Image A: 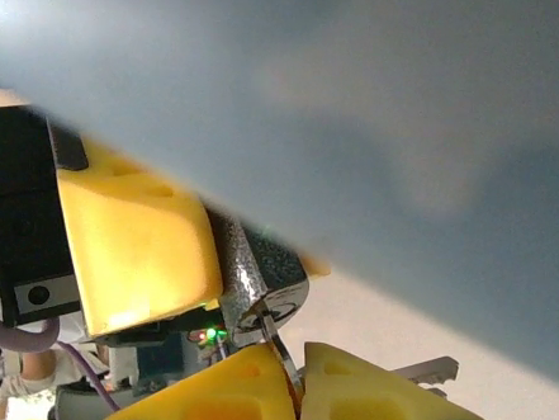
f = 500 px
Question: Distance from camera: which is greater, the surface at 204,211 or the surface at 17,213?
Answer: The surface at 17,213.

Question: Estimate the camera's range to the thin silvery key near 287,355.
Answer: About 85 mm.

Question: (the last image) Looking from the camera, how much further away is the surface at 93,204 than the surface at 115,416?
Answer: About 27 mm.

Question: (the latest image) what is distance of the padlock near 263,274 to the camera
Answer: About 82 mm.

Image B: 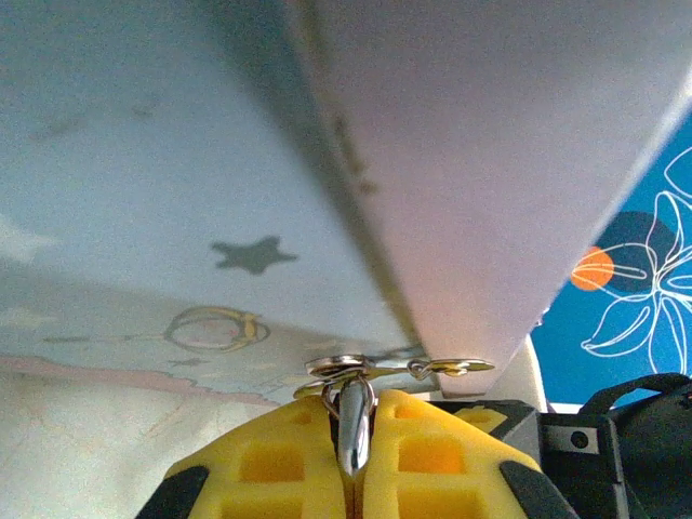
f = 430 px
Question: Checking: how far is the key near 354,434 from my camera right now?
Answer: About 68 mm.

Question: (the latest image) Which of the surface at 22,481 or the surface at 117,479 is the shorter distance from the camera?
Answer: The surface at 22,481.

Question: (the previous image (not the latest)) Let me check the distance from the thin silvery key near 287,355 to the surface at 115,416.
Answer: About 29 mm.

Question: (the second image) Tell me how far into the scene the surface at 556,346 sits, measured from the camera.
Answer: About 588 mm.

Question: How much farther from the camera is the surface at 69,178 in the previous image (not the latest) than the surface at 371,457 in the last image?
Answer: 32 mm.

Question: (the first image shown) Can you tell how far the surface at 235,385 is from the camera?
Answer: About 75 mm.

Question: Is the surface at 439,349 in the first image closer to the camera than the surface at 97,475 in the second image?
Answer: Nope.

